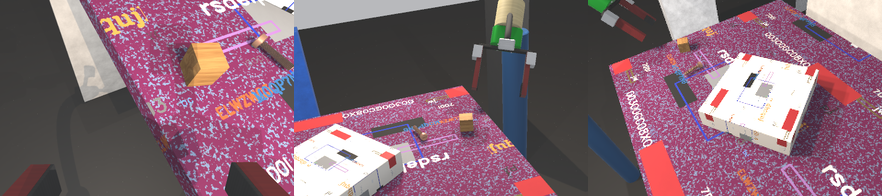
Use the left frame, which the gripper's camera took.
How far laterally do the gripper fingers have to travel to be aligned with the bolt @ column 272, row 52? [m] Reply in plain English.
To be in line with the bolt @ column 272, row 52, the fingertips should slide 0.148 meters right.
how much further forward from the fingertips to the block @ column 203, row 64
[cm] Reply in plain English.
The gripper's remaining advance to be level with the block @ column 203, row 64 is 7.3 centimeters.
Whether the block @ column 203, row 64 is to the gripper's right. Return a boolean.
true
